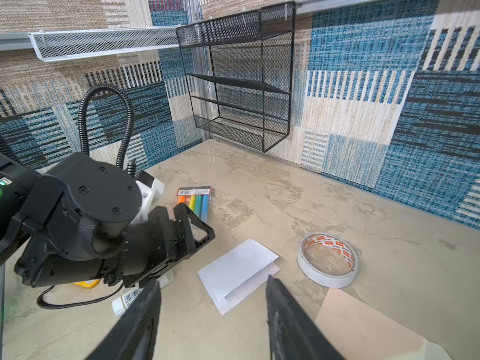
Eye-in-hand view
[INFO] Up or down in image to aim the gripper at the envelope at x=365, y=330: down
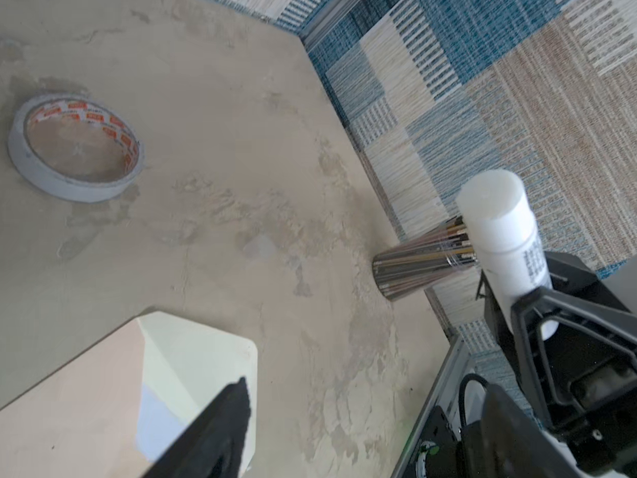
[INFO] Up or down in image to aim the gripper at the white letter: down
